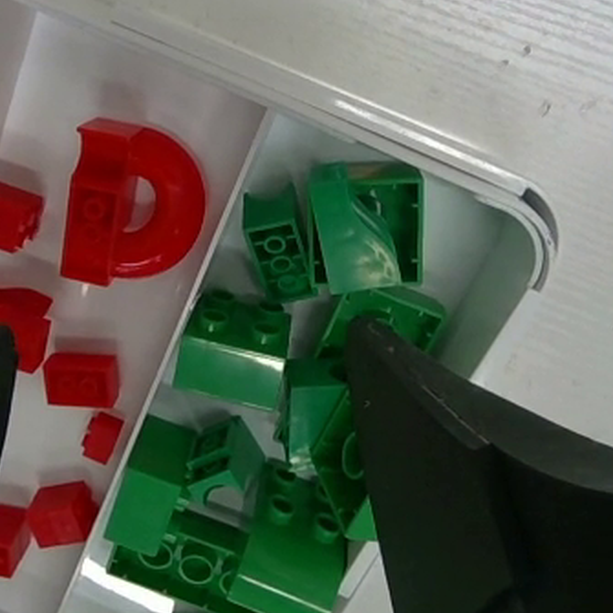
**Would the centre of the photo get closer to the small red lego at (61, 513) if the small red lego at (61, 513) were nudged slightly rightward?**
yes

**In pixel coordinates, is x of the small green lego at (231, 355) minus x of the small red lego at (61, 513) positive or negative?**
positive

